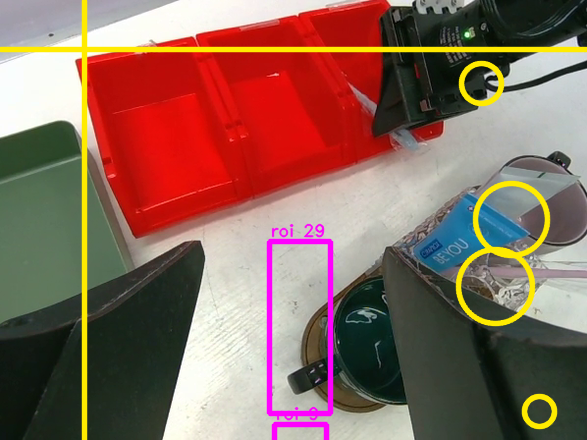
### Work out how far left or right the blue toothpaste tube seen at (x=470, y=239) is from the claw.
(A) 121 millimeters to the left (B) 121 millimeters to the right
B

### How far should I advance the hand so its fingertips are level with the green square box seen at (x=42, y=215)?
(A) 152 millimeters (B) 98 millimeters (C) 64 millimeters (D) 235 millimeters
A

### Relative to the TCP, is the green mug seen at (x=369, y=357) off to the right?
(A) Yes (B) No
A

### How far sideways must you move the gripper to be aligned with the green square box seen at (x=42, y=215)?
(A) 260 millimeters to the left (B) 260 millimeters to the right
A

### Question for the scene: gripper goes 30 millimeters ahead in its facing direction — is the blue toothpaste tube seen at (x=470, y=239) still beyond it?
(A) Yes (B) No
A

